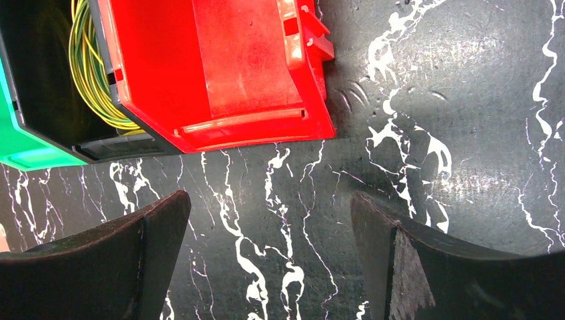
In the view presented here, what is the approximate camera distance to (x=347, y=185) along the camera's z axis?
0.21 meters

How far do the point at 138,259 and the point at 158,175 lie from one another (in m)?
0.21

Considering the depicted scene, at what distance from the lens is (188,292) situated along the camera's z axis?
30.4 cm

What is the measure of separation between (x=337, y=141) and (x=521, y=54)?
116 mm

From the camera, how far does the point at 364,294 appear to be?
0.23m

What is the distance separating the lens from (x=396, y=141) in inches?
7.68

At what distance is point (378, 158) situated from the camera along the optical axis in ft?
0.66

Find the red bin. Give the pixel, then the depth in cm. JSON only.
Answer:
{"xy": [220, 67], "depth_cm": 23.1}

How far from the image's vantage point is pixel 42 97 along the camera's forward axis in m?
0.24

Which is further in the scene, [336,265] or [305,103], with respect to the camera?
[336,265]

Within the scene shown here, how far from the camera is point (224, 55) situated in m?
0.23

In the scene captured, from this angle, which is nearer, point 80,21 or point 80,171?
point 80,21

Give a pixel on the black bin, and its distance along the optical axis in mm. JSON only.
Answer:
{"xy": [40, 80], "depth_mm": 236}

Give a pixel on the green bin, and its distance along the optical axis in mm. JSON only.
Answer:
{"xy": [20, 157], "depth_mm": 299}

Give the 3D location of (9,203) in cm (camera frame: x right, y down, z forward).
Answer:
(-40.1, 6.0, 41.9)

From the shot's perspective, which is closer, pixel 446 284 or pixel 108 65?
pixel 446 284

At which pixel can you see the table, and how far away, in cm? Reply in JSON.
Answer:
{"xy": [466, 133], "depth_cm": 17.8}

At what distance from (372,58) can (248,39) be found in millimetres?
93

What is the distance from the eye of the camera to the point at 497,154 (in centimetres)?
17.4

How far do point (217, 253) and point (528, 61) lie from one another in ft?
0.90

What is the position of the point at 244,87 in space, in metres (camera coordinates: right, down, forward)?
(-0.031, -0.059, 0.228)

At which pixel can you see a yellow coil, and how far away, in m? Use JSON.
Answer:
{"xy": [94, 73], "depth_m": 0.271}
